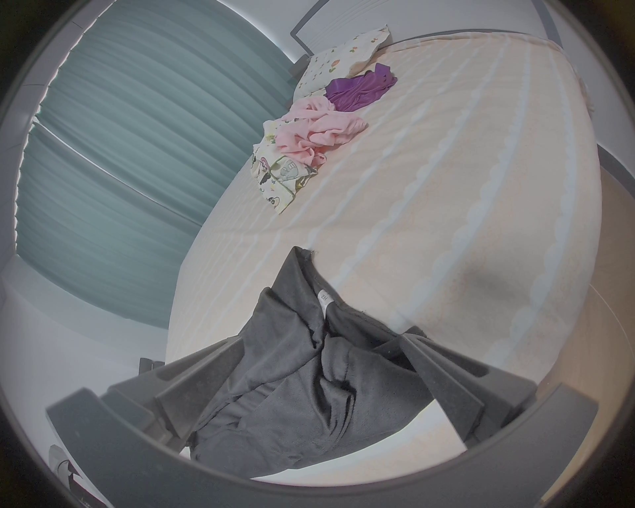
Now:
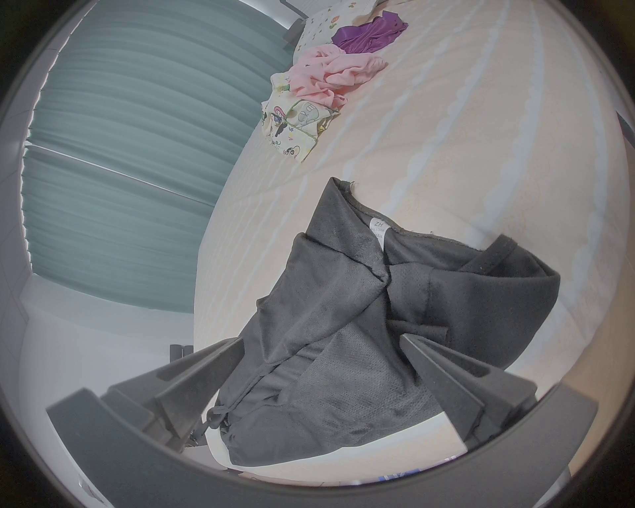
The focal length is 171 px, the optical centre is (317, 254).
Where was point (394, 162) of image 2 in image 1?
[347, 239]
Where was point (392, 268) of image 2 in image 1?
[326, 337]
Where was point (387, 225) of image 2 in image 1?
[330, 299]
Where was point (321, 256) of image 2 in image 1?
[279, 313]
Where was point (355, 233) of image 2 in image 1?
[305, 300]
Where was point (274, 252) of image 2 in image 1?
[246, 295]
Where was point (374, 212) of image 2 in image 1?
[325, 283]
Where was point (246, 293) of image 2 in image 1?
[219, 326]
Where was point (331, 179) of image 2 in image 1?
[294, 247]
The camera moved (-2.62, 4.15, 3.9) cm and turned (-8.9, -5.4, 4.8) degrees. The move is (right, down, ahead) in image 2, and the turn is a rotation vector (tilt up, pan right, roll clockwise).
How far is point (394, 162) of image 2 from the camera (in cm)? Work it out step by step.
In image 1: (347, 239)
Lens distortion: too large to triangulate
Depth ≈ 15.5 cm
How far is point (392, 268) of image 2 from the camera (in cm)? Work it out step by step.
In image 1: (326, 337)
Lens distortion: small
With the camera's turn undone = (326, 337) rotated by (8.9, 5.4, -4.8) degrees = (347, 305)
Shift in x = 347 - 392 = -45 px
Pixels from centre = 347 - 317 = 30 px
Depth = (focal length * move right - pixels from centre * move ahead) / shift = (171 * (-2.62) - 30 * 3.9) / (-45) = (-448.02 - 117) / (-45) = -565.02 / (-45) = 12.6 cm
